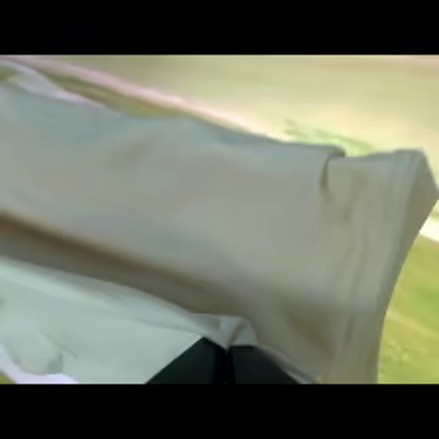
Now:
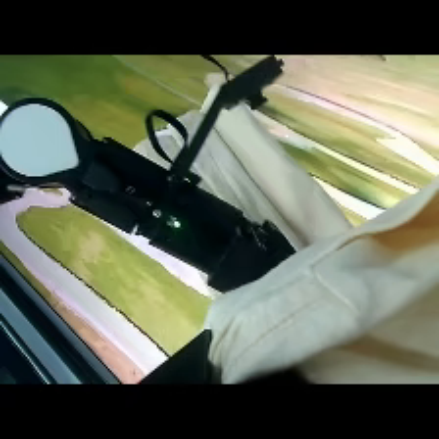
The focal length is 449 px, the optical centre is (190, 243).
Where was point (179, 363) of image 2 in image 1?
on the gripper
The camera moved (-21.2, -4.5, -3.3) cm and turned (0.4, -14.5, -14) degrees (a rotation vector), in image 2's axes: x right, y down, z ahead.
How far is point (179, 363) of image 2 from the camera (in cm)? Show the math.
Same point in image 1: it moves with the camera, so can't triangulate
Estimated depth ≈ 12.6 cm
